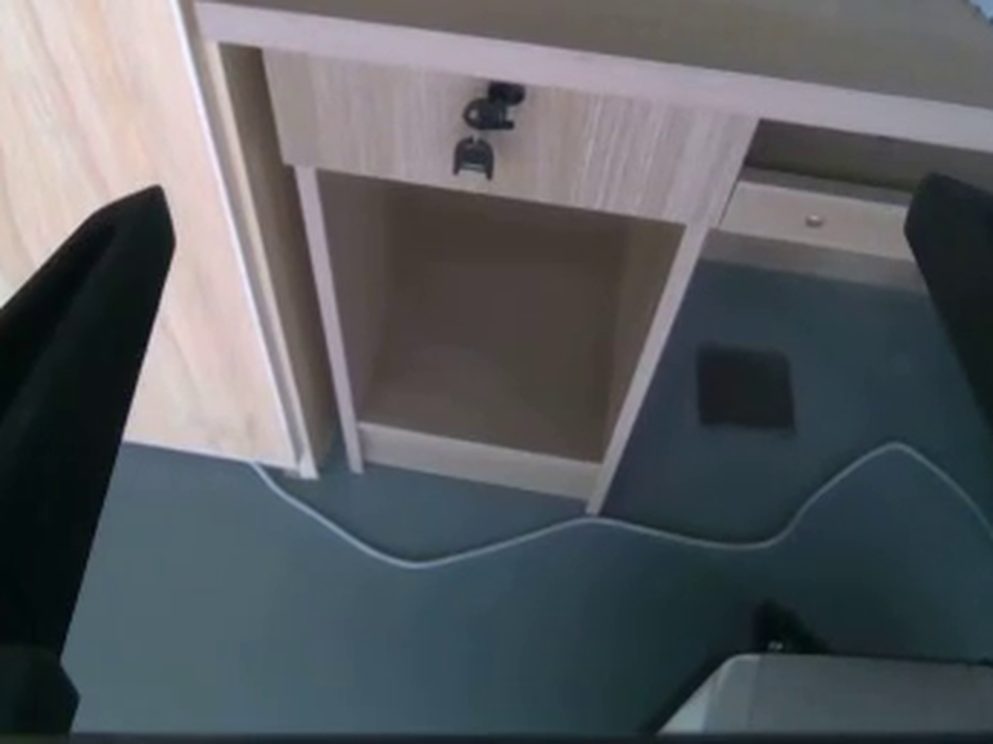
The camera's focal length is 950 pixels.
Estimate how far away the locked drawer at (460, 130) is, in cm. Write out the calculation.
Real span ≈ 29.2 cm
Opposite edges: (274, 103), (734, 171)
Span in the image = sqrt((734 - 274)^2 + (171 - 103)^2) = 465 px
Distance from the camera = focal length * real span / span in the image = 950 * 29.2 / 465 = 59.7 cm
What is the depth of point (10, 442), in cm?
8.8
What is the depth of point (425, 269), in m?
1.129
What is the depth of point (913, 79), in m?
0.516
